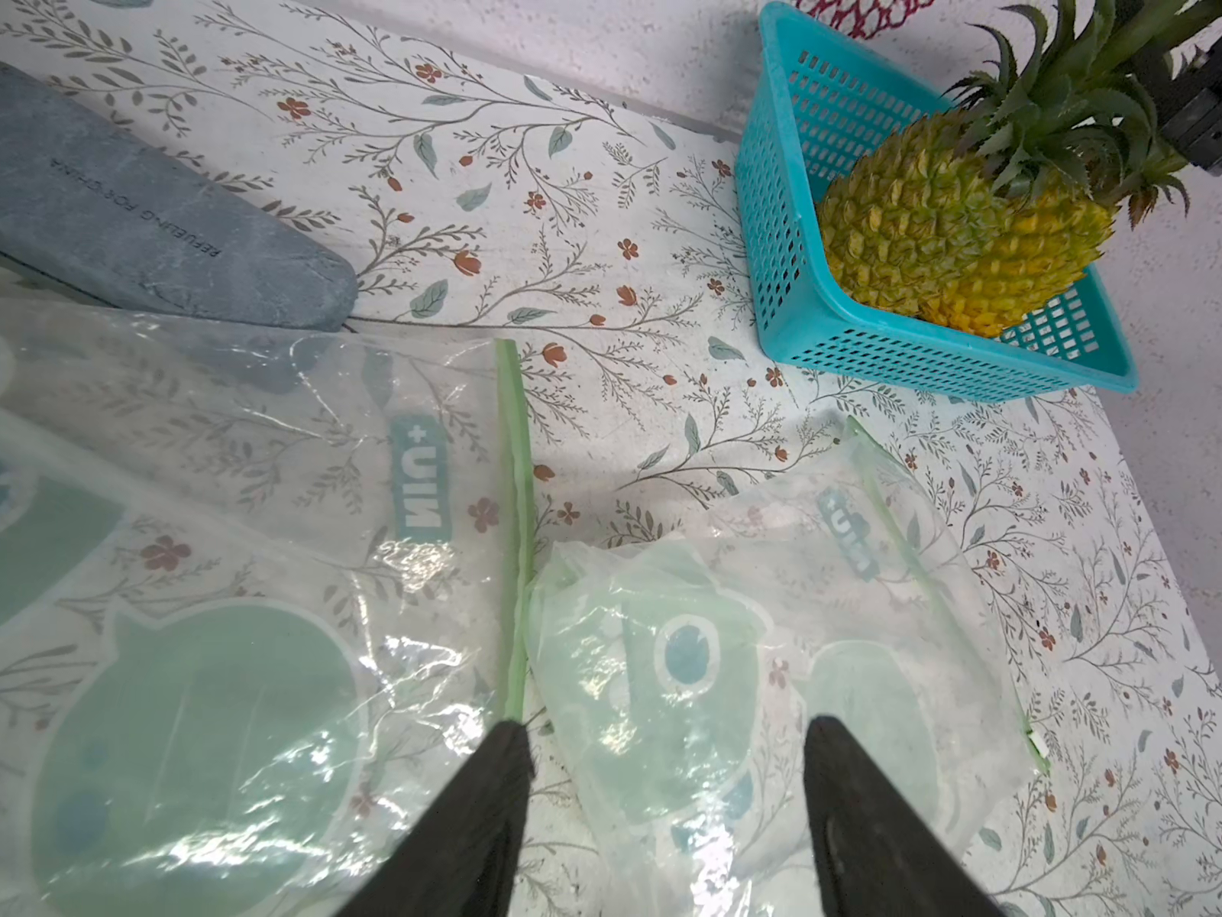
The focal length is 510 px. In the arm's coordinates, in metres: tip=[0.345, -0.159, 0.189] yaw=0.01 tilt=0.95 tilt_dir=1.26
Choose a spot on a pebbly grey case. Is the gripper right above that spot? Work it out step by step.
Pebbly grey case: at (140, 221)
Where the gripper would land: (526, 713)
Offset right in the image: about -0.189 m
Offset up in the image: about 0.183 m
Image right, in the arm's axes = (cos(yaw), sin(yaw)) = (cos(0.01), sin(0.01)) = (1.000, 0.010)
Image up, in the arm's axes = (-sin(yaw), cos(yaw)) = (-0.010, 1.000)
Move = offset right * image right + offset up * image up = -0.189 * (1.000, 0.010) + 0.183 * (-0.010, 1.000) = (-0.191, 0.181) m
Target = tip + move = (0.345, -0.159) + (-0.191, 0.181) = (0.154, 0.022) m
Length of the move = sqrt((-0.191)^2 + 0.181^2) = 0.263 m
Lined up (within 0.02 m)? 0.263 >= 0.02, so no
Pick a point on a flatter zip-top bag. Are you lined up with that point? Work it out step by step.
Flatter zip-top bag: at (220, 636)
Where the gripper would land: (526, 713)
Offset right in the image: about -0.126 m
Offset up in the image: about 0.028 m
Image right, in the arm's axes = (cos(yaw), sin(yaw)) = (cos(0.01), sin(0.01)) = (1.000, 0.010)
Image up, in the arm's axes = (-sin(yaw), cos(yaw)) = (-0.010, 1.000)
Move = offset right * image right + offset up * image up = -0.126 * (1.000, 0.010) + 0.028 * (-0.010, 1.000) = (-0.126, 0.027) m
Target = tip + move = (0.345, -0.159) + (-0.126, 0.027) = (0.219, -0.132) m
Length of the move = sqrt((-0.126)^2 + 0.027^2) = 0.129 m
Lined up (within 0.02 m)? 0.129 >= 0.02, so no
